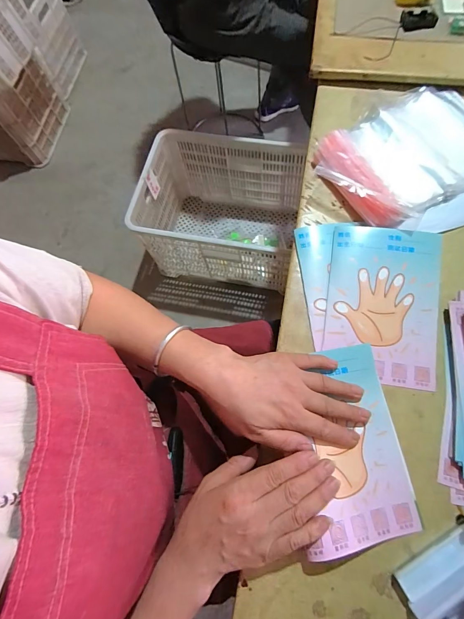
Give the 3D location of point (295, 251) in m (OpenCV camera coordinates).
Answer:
(0.094, -0.083, 0.449)

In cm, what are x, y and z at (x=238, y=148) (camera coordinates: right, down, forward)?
(2.9, -58.1, 114.9)

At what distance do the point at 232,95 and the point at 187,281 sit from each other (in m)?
1.208

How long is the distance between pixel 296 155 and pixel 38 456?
1.172m

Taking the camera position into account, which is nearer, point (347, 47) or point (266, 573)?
point (266, 573)

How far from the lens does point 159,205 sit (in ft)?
4.186

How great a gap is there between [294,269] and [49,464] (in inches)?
13.81

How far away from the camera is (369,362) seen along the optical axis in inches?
14.85

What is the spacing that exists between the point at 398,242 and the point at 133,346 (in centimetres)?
36.8

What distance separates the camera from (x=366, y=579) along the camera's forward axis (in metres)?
0.302

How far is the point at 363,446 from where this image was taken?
1.125 feet

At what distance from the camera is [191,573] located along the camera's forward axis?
0.919ft

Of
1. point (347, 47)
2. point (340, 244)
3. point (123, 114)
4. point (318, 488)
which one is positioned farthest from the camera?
point (123, 114)

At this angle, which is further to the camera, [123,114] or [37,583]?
[123,114]

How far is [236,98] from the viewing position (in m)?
1.799

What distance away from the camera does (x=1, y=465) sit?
194mm

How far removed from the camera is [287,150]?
111.1 cm

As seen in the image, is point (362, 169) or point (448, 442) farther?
point (362, 169)

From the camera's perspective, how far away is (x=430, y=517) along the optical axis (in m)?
0.315

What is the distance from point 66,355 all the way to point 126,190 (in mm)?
1515

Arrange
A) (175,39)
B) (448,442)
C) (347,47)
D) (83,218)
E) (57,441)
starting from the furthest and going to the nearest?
1. (83,218)
2. (175,39)
3. (347,47)
4. (448,442)
5. (57,441)

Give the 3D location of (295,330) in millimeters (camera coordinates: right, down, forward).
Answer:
(86, 29, 405)

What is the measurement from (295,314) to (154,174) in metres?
0.966
